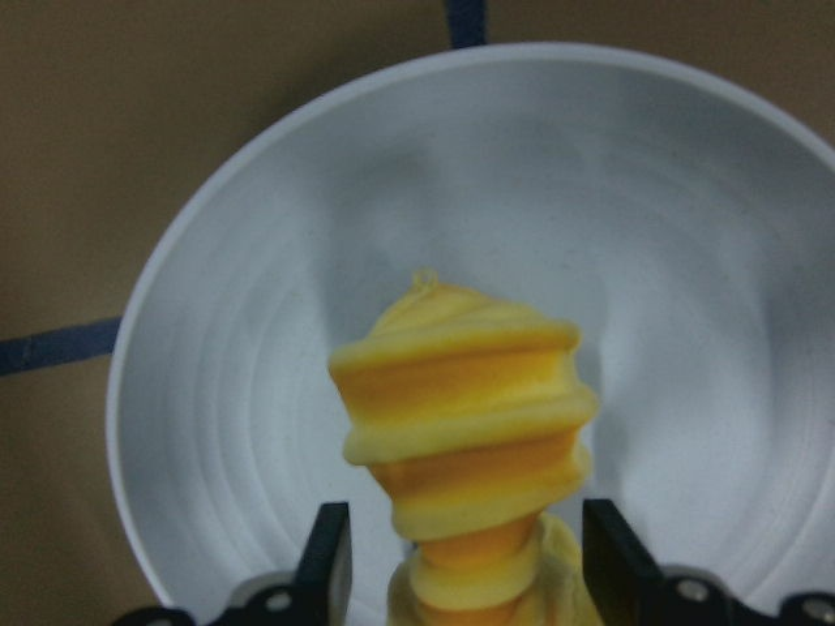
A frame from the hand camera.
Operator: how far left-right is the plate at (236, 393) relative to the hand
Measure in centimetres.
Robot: 6.3 centimetres left.
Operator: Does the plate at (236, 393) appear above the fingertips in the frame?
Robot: Yes.
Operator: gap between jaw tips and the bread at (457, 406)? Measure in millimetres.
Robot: About 54 millimetres.
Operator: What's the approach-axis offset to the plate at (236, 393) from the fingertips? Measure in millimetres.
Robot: Roughly 12 millimetres ahead of the tips.
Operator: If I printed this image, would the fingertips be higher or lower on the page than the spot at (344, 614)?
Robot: The fingertips are higher in the image.
